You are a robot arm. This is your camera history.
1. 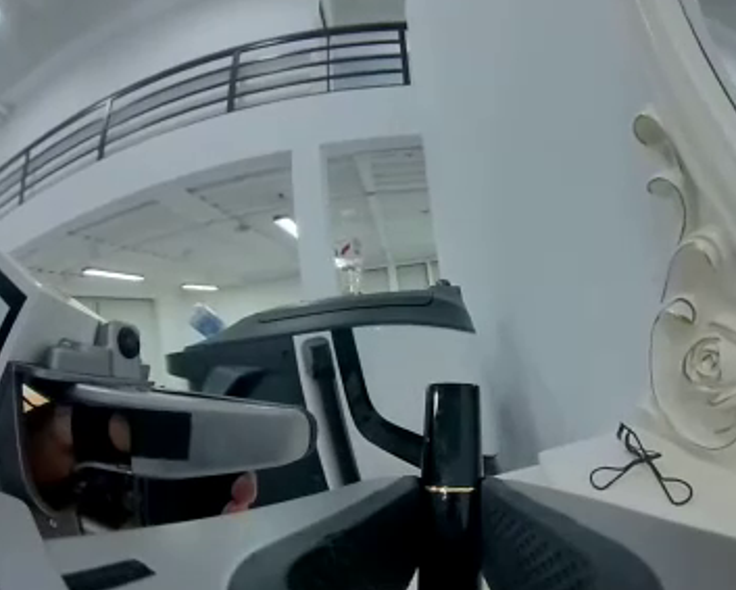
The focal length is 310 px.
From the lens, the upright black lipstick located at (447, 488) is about 9.3 cm away.
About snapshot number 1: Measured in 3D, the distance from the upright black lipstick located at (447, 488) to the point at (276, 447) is 7.4 cm.
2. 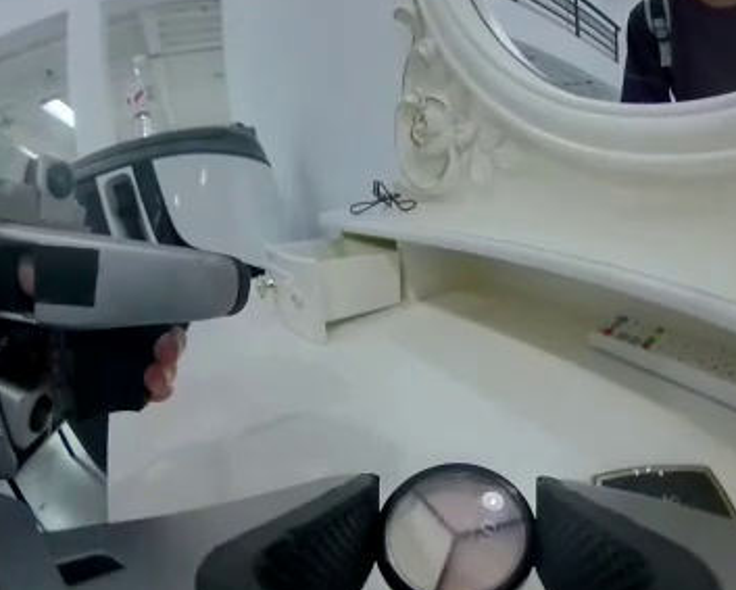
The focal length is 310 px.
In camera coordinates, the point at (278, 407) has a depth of 22.7 cm.
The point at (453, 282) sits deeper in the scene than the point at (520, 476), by 23.4 cm.
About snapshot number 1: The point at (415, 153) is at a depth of 274.2 cm.
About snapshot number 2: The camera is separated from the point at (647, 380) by 16.4 cm.
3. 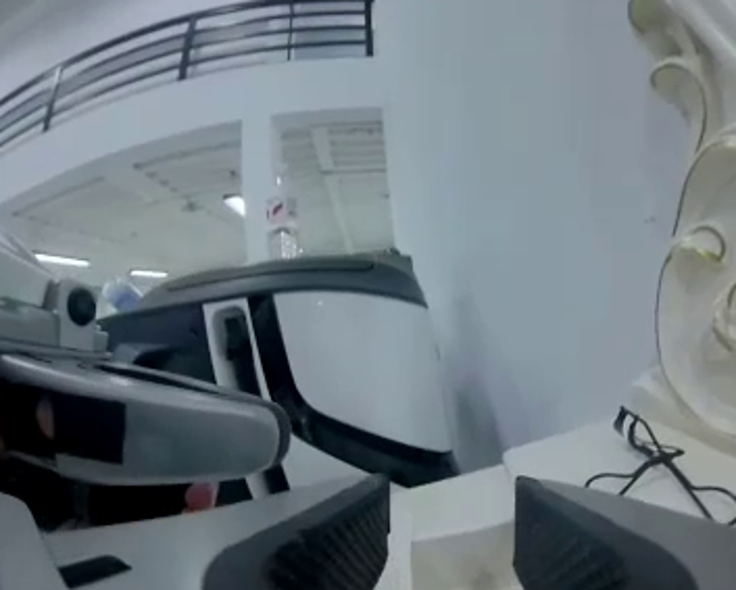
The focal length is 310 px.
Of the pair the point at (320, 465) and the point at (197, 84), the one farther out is the point at (197, 84).
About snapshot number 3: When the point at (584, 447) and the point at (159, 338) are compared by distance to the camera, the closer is the point at (584, 447).
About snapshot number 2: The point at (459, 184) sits 36.3 cm from the camera.
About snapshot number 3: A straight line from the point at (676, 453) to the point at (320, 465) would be 47.6 cm long.
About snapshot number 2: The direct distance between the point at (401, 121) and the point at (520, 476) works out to 44.6 cm.
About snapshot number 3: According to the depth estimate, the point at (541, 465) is 17.1 cm from the camera.
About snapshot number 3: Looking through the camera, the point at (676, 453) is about 11.3 cm away.
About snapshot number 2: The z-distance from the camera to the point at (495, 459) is 14.8 cm.
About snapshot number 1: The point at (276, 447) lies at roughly 12.8 cm from the camera.
